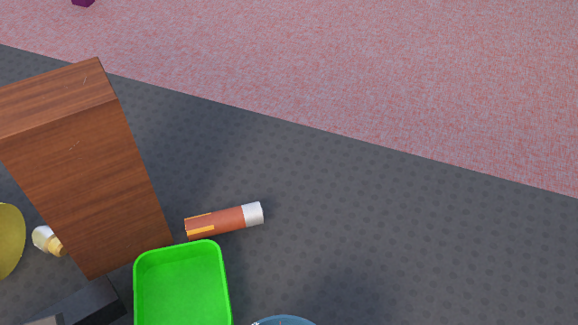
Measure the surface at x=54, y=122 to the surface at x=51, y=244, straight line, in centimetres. Roughly 17 centimetres
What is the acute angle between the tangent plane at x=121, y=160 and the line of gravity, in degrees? Roughly 0 degrees
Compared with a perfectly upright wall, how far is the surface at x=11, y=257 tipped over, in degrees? Roughly 0 degrees
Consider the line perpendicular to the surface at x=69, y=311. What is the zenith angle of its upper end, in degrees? Roughly 0 degrees
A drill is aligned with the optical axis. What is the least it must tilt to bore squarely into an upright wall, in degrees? Roughly 50 degrees
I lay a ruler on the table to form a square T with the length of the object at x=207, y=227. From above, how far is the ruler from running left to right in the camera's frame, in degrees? Roughly 76 degrees
